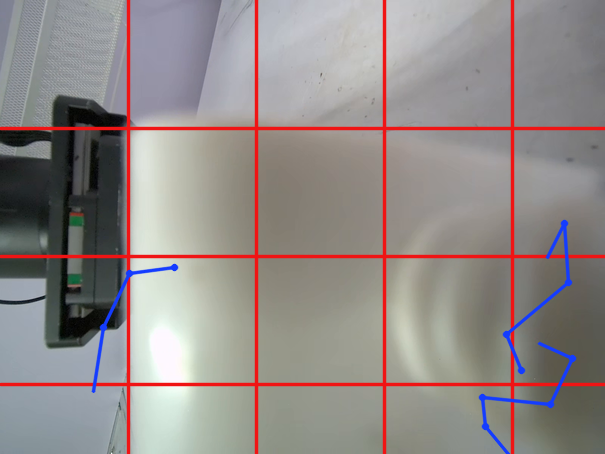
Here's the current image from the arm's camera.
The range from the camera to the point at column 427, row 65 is 155 millimeters.
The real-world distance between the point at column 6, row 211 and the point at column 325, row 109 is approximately 201 millimeters.
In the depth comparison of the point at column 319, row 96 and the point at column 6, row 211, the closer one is the point at column 6, row 211.
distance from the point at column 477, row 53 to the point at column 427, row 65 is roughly 26 millimeters
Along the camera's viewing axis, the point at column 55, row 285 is 106 millimeters out.
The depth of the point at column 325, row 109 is 208 millimeters.
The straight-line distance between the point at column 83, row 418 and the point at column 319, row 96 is 672 millimeters.
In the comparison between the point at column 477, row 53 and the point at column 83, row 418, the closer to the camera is the point at column 477, row 53.
